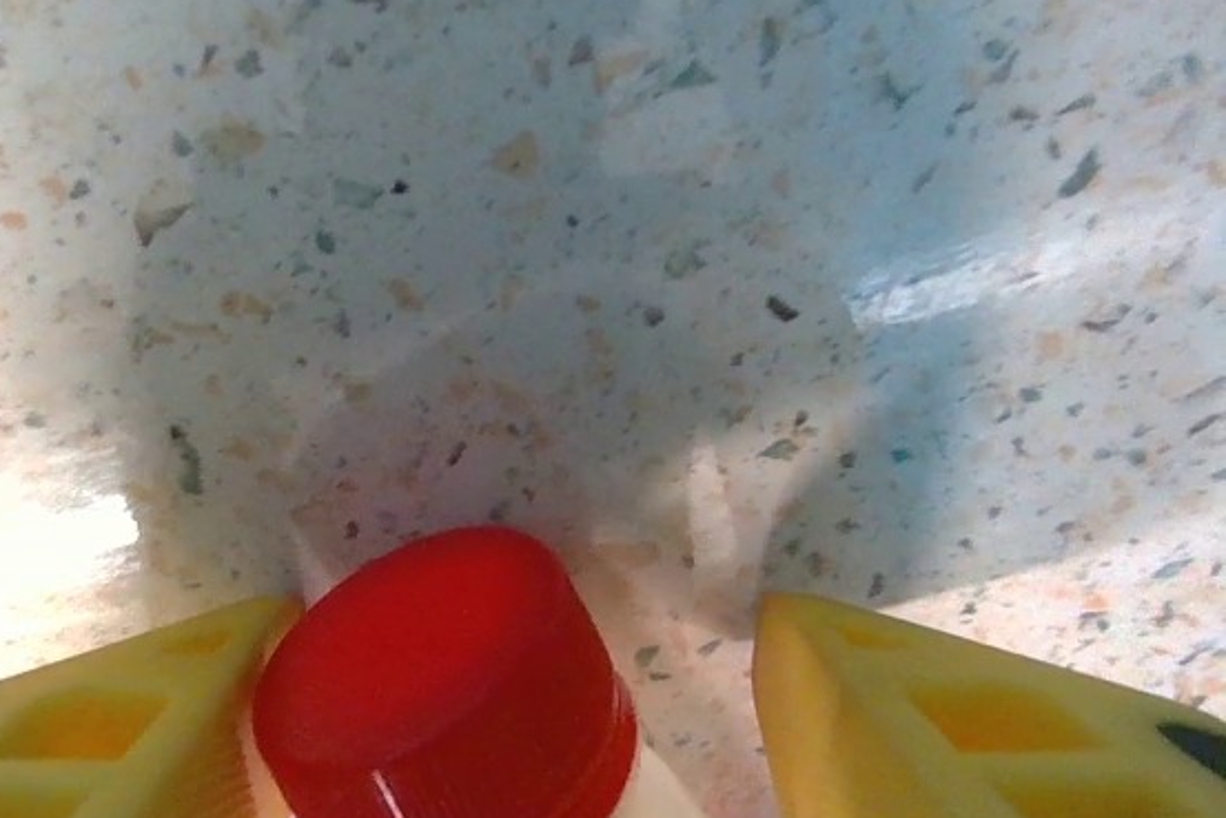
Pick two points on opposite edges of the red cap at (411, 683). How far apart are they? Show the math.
Real span ~ 3.2 cm
Endpoints: (260, 683), (621, 683)
Span in the image = 621 - 260 = 361 px
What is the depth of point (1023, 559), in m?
0.094
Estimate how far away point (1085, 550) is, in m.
0.094
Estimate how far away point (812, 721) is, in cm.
7.7
